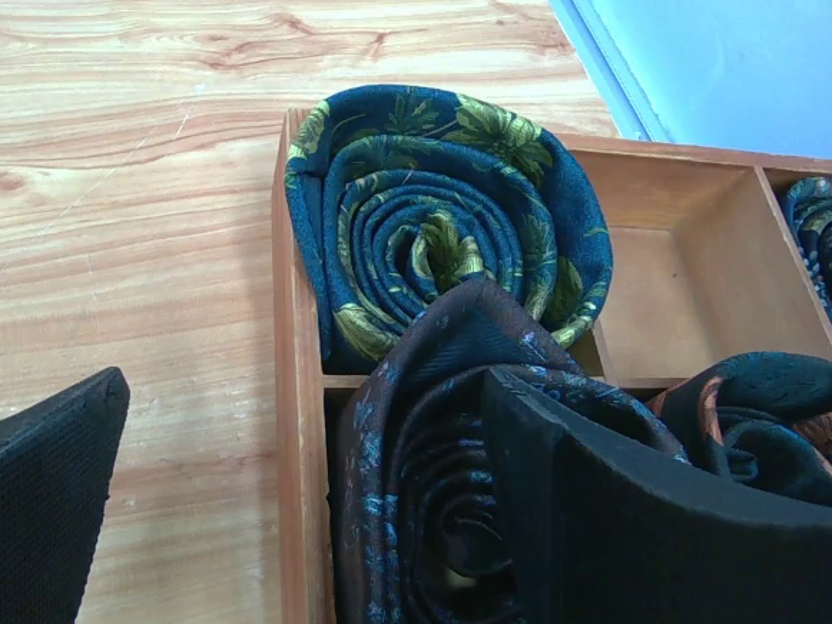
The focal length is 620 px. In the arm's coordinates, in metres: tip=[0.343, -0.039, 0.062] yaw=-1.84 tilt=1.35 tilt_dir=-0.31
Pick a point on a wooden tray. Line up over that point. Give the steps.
Wooden tray: pixel (712, 301)
Where the gripper would land: (302, 392)
Offset right in the image ≈ 0.162 m
Offset up in the image ≈ 0.060 m
Image right, in the arm's axes = (cos(yaw), sin(yaw)) = (cos(-1.84), sin(-1.84)) = (-0.266, -0.964)
Image up, in the arm's axes = (-sin(yaw), cos(yaw)) = (0.964, -0.266)
Move = offset right · image right + offset up · image up = 0.162 · (-0.266, -0.964) + 0.060 · (0.964, -0.266) = (0.015, -0.172) m
Target = tip + move = (0.343, -0.039) + (0.015, -0.172) = (0.358, -0.211) m
Length of the move = √(0.015² + (-0.172)²) = 0.173 m
Lined up before moving (within 0.02 m)? 0.173 ≥ 0.02, so no
